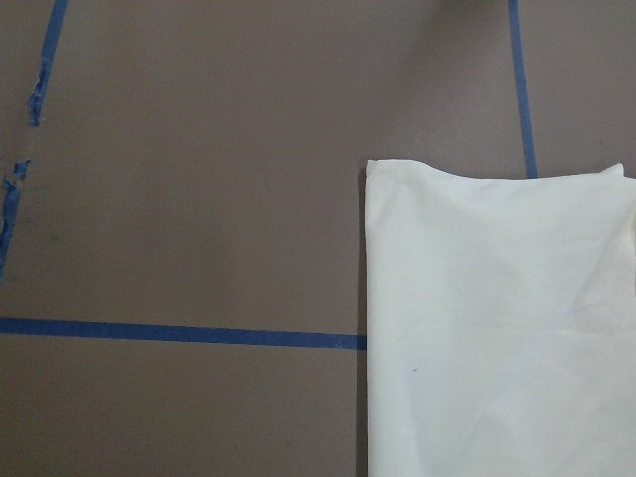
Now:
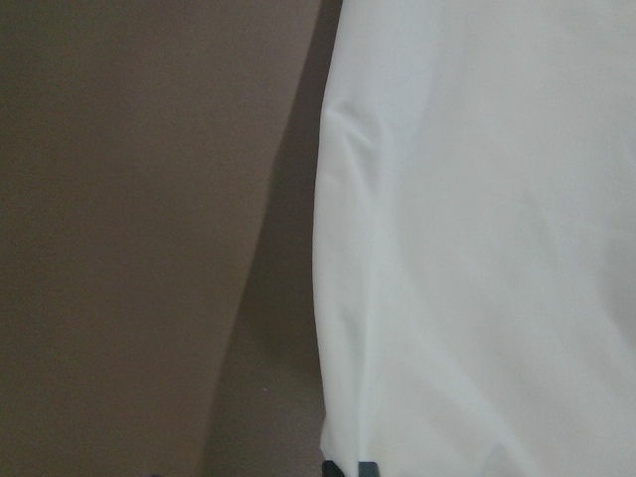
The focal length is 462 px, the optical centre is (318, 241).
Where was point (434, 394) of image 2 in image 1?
out of view
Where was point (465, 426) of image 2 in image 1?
out of view
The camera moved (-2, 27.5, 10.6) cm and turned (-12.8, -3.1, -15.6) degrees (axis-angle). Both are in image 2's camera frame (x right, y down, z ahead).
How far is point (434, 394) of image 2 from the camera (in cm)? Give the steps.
Match in image 1: out of view, so can't triangulate
Estimated depth ≈ 21.9 cm
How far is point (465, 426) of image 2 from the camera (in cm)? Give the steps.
Match in image 1: out of view, so can't triangulate
Estimated depth ≈ 22.3 cm
